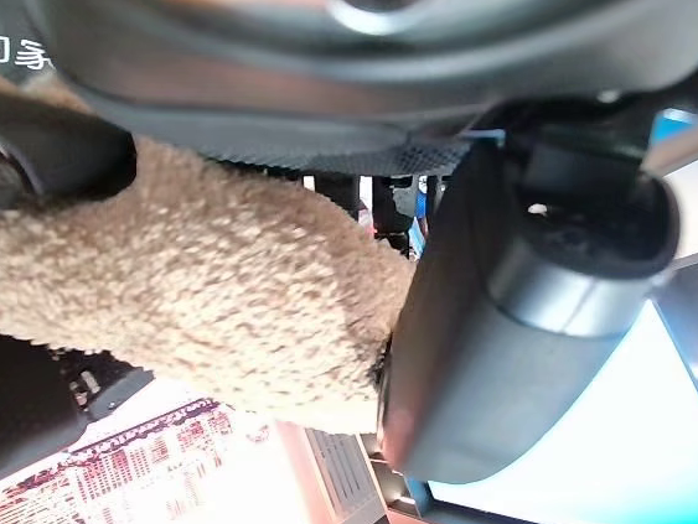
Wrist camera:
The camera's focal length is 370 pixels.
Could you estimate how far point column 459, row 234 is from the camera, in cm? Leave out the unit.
6.8
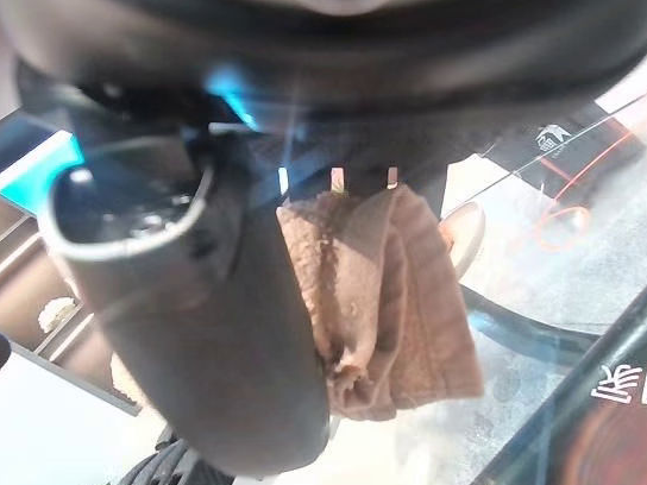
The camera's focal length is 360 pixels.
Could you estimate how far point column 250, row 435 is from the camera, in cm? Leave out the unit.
7.7
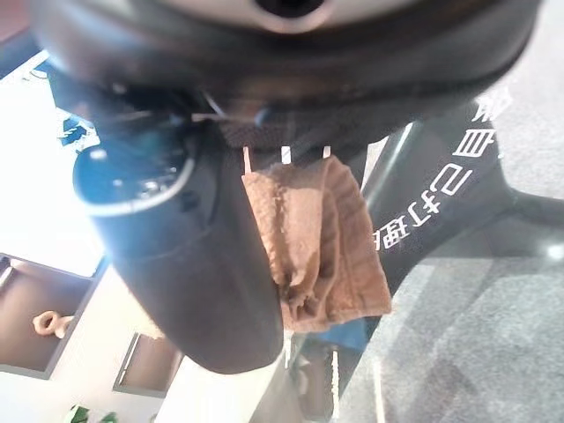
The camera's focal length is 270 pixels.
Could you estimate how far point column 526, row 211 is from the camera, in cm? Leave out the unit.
34.5
